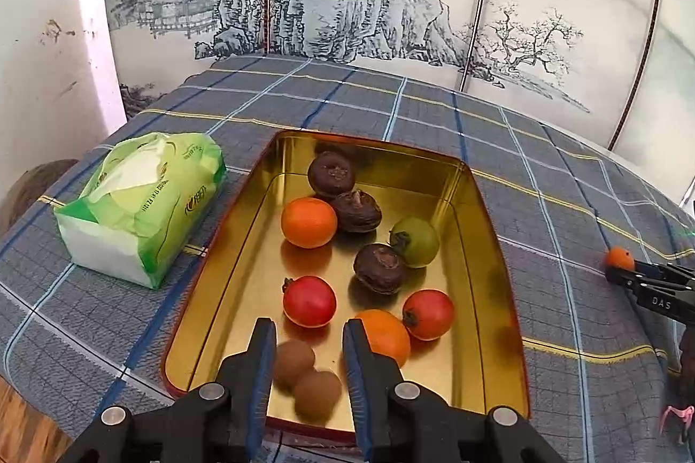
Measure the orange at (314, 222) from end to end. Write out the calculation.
Actual size ≈ 3.9 cm
Opposite edges: (280, 222), (337, 222)
Size in pixels = 337 − 280 = 57 px
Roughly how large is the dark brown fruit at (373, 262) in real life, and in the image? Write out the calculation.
Actual size ≈ 3.6 cm
Opposite edges: (360, 249), (399, 288)
Size in pixels = √((399 − 360)² + (288 − 249)²) = 55 px
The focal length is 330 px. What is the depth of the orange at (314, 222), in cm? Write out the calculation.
Distance = focal length × actual size ÷ size in pixels = 330 × 3.9 ÷ 57 = 22.6 cm
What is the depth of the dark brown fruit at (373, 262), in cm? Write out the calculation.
Distance = focal length × actual size ÷ size in pixels = 330 × 3.6 ÷ 55 = 21.6 cm
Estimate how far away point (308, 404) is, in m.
0.162
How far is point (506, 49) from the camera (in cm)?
58.0
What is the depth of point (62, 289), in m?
0.202
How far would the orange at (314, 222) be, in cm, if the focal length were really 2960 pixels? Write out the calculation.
Distance = focal length × actual size ÷ size in pixels = 2960 × 3.9 ÷ 57 = 202.5 cm
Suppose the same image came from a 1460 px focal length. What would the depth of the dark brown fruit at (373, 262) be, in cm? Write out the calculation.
Distance = focal length × actual size ÷ size in pixels = 1460 × 3.6 ÷ 55 = 95.6 cm
